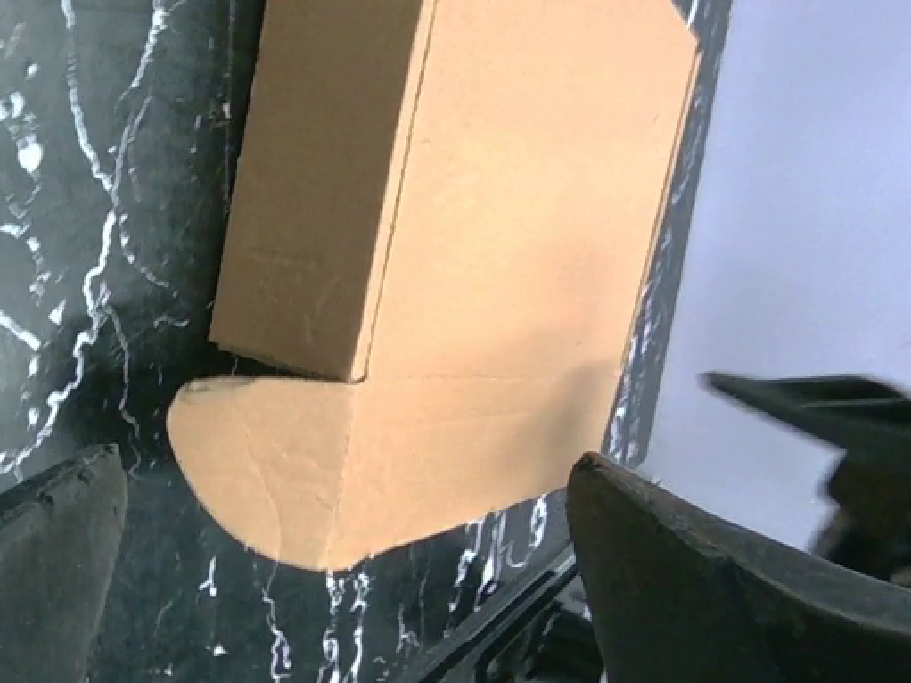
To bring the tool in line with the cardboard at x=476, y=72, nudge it right.
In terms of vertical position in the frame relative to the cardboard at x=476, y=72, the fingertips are further down.
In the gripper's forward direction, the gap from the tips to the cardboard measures 13.8 cm.
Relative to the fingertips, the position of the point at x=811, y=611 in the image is lower.
